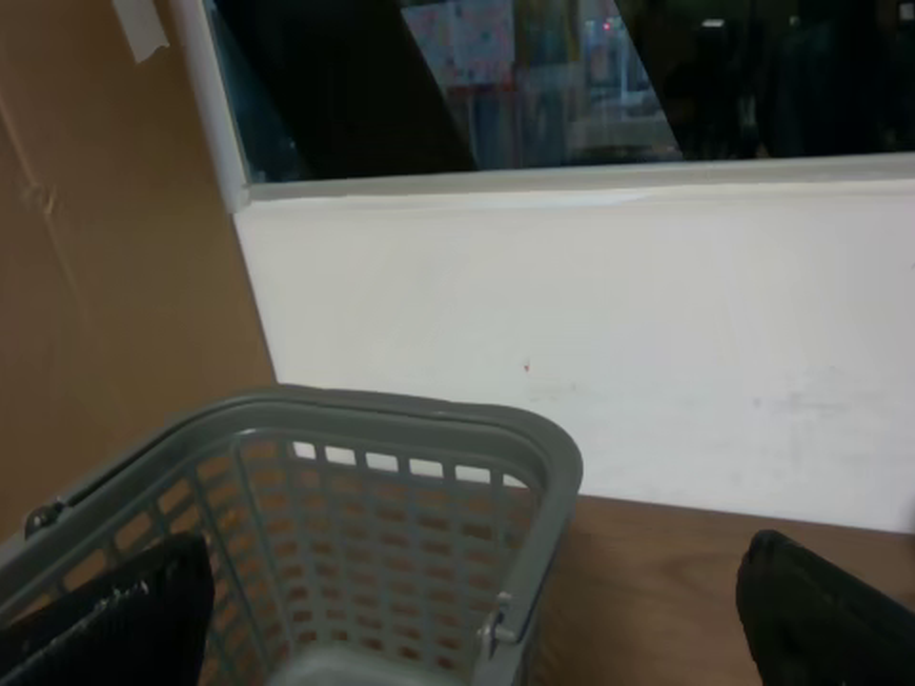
To reach the grey basket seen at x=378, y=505, the hand has to go left.
The forward distance from the fingertips along the gripper's axis to the grey basket is 27.7 cm.
